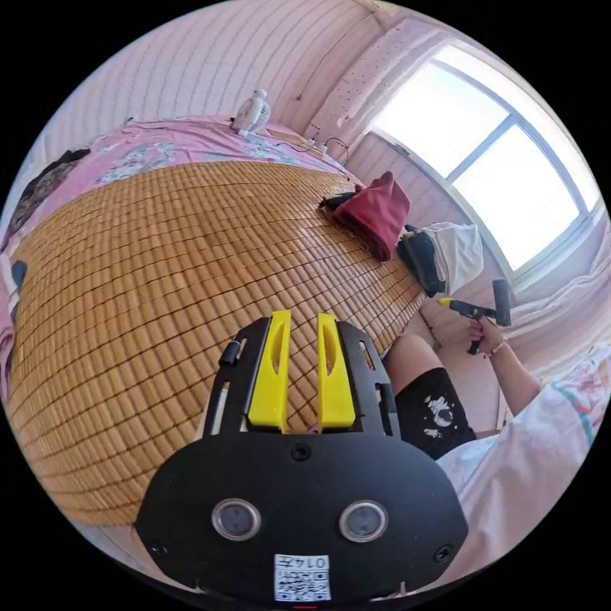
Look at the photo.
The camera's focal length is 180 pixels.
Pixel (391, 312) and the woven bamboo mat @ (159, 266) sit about 50.1 cm from each other.
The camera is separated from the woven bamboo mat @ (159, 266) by 22.4 cm.
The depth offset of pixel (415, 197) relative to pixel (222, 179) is 66.3 cm.
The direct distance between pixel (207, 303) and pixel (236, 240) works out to 14.7 cm.
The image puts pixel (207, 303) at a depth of 24.1 cm.
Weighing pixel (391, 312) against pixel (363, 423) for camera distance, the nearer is pixel (363, 423).
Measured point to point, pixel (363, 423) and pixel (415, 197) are 154.6 cm apart.
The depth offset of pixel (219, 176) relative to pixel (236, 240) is 6.5 cm.
